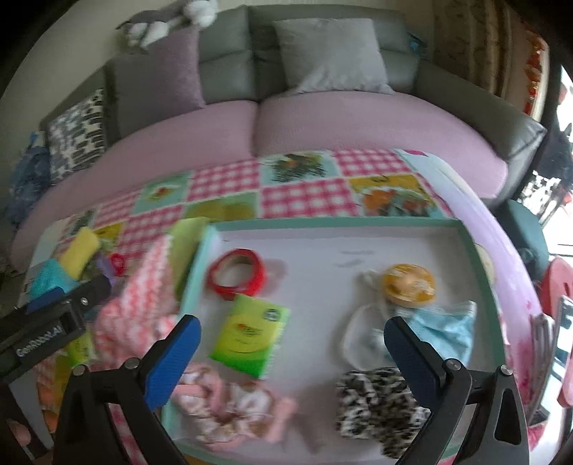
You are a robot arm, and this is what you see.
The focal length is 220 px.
If I drew a straight line from the spot at (240, 296) to the spot at (321, 133), how long would it be, in millimetres? Just the number.
394

From the camera's point of view, is the spot at (189, 234) more than 500 mm away?
No.

What's the distance to the spot at (291, 164) from the camera position, in millimetres? Just the number.
337

Out of the spot at (184, 339) and the spot at (240, 296), which one is the farther away?
spot at (240, 296)

When you look at this photo, can you tell me which of the two, the spot at (423, 366) or the spot at (476, 302), is positioned farther away from the camera that took it?
spot at (476, 302)

